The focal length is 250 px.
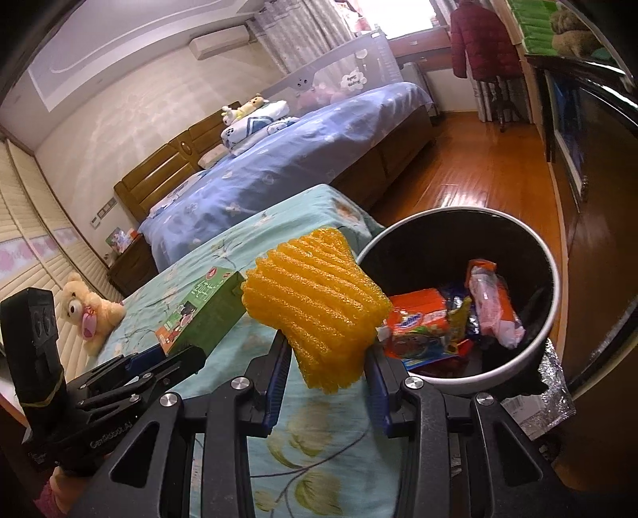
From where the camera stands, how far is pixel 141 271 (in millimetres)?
1710

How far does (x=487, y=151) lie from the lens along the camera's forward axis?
1063 mm

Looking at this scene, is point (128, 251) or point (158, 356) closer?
point (158, 356)

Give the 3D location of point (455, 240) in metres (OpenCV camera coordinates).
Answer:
(0.147, -0.039, 0.245)

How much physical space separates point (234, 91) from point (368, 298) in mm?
3007

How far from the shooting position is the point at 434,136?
1366mm

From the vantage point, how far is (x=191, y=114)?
1.844 meters

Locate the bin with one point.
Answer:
[548, 263]

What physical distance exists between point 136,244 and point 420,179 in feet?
7.052

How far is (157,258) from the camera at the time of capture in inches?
23.64

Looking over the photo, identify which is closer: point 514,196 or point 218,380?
point 218,380

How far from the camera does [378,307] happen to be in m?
0.104

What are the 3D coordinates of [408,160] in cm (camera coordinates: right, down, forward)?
(46.4, -61.8, 117.4)

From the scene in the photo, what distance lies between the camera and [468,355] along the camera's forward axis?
0.200m

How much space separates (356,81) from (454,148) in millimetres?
877

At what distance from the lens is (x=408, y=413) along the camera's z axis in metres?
0.067

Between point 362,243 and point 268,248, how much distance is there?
0.124 metres

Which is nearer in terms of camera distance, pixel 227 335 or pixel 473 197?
pixel 227 335
